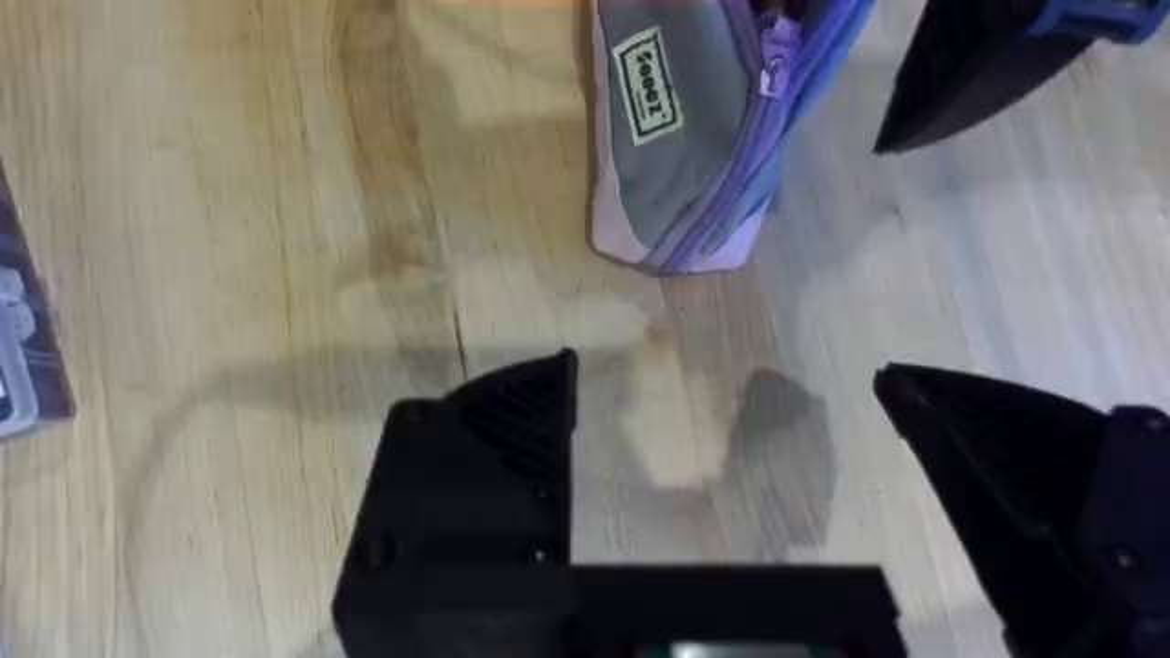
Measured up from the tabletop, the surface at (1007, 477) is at 16.6 cm.
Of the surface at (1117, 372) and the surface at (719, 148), the surface at (719, 148) is higher.
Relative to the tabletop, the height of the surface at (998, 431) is 15.7 cm.
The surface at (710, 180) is 7.1 cm above the tabletop.
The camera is 28.0 cm above the tabletop.
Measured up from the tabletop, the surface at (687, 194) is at 6.1 cm.
